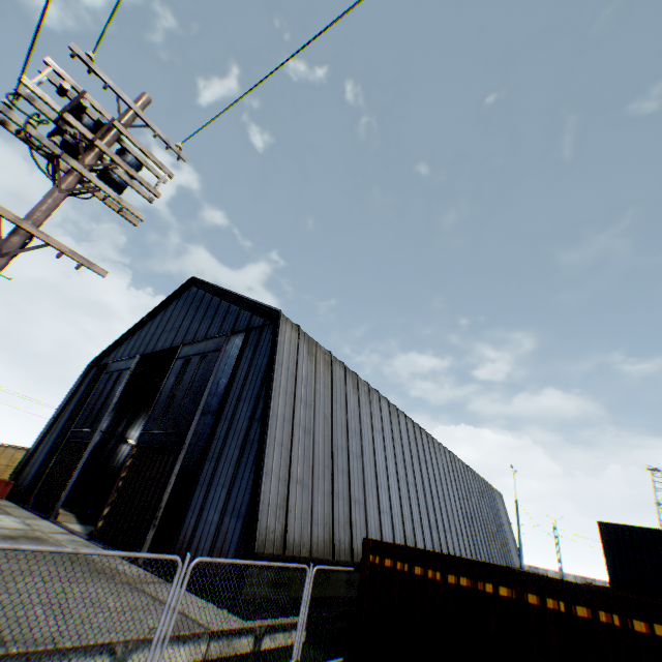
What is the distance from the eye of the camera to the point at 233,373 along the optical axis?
15828 millimetres

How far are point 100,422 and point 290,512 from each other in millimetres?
16763

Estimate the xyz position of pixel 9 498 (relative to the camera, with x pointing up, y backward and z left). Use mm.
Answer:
(-12262, -24297, 23576)

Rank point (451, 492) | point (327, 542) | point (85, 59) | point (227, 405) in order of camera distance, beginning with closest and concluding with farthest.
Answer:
point (85, 59) < point (327, 542) < point (227, 405) < point (451, 492)

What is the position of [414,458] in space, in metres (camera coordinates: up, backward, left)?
(-9.21, -23.88, -6.01)

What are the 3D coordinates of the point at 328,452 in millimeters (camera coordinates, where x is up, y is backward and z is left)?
(-5585, -15211, 119)

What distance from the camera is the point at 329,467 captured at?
48.8ft

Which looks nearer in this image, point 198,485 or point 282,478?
point 282,478

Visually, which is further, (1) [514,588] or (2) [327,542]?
(2) [327,542]

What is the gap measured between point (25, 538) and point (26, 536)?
0.54 metres

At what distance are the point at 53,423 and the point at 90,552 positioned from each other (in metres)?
29.8

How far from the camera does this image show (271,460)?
12.0 m

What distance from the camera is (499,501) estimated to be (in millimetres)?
44094

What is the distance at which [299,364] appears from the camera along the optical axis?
1575 centimetres

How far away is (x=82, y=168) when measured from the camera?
18.2ft

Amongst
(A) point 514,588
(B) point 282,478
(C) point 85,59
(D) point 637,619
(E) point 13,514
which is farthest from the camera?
(E) point 13,514

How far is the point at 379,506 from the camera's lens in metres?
17.2

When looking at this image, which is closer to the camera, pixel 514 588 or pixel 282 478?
pixel 514 588

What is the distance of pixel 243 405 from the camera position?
14438mm

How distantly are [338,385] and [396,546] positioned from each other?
31.0 feet

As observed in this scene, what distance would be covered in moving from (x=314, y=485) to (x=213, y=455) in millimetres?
4420

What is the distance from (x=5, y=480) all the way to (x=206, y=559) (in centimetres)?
2762

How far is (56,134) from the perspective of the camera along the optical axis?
5.68 metres
